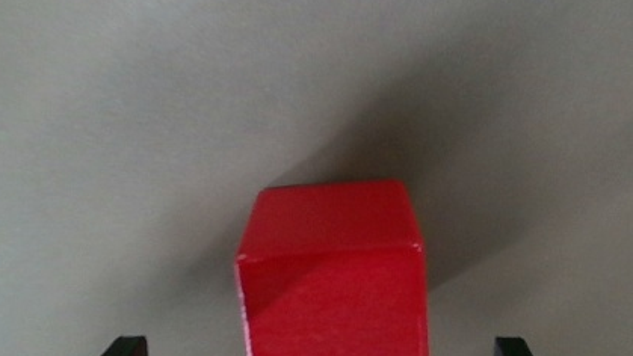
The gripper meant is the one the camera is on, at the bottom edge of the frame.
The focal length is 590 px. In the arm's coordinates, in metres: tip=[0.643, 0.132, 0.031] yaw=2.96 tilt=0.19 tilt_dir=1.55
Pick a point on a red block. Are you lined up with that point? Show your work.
Red block: pixel (333, 316)
Spot straight below the gripper: (323, 351)
Offset right in the image ≈ 0.004 m
Offset up in the image ≈ 0.023 m
Image right, in the arm's axes = (cos(yaw), sin(yaw)) = (cos(2.96), sin(2.96)) = (-0.984, 0.181)
Image up, in the arm's axes = (-sin(yaw), cos(yaw)) = (-0.181, -0.984)
Move = offset right · image right + offset up · image up = 0.004 · (-0.984, 0.181) + 0.023 · (-0.181, -0.984) = (-0.008, -0.022) m
Goal = tip + move = (0.643, 0.132) + (-0.008, -0.022) = (0.635, 0.110) m
Distance to move = √((-0.008)² + (-0.022)²) = 0.023 m
Lined up (within 0.02 m)? 0.023 ≥ 0.02, so no
